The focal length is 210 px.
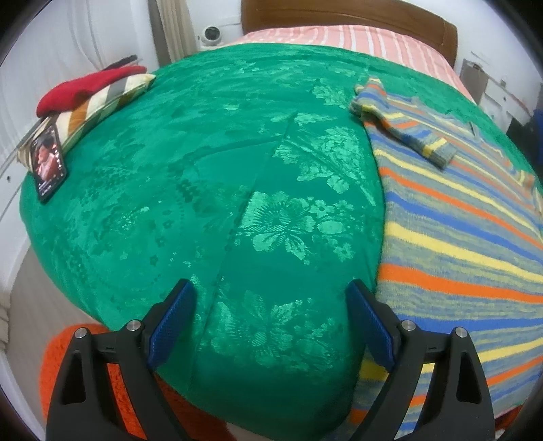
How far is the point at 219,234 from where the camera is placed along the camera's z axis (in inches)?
4.98

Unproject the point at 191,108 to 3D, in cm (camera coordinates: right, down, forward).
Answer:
(-10.7, -16.1, 24.8)

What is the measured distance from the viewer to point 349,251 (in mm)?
117

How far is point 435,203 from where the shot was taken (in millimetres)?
133

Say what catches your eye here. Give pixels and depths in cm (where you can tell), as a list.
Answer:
- striped cushion [98,101]
- phone [49,163]
- pink striped sheet [339,37]
- green floral bedspread [221,169]: 16.2 cm
- orange rug [57,366]
- red garment [81,88]

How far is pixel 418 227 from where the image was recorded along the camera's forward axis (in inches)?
4.80

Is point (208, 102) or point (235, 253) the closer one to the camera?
point (235, 253)

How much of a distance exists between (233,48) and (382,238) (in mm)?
971

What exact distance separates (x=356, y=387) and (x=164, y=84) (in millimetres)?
585

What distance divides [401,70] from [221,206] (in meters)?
0.888

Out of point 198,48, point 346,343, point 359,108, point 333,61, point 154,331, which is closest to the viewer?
point 154,331

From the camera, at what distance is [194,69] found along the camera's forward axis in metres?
0.429

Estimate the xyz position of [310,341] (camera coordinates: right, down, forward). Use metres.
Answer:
(0.020, 0.057, 0.090)

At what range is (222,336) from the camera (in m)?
0.094

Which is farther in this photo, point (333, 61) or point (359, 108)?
point (333, 61)

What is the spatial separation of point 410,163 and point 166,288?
0.721 ft

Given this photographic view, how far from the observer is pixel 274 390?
0.254 feet

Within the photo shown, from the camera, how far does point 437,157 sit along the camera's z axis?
155mm
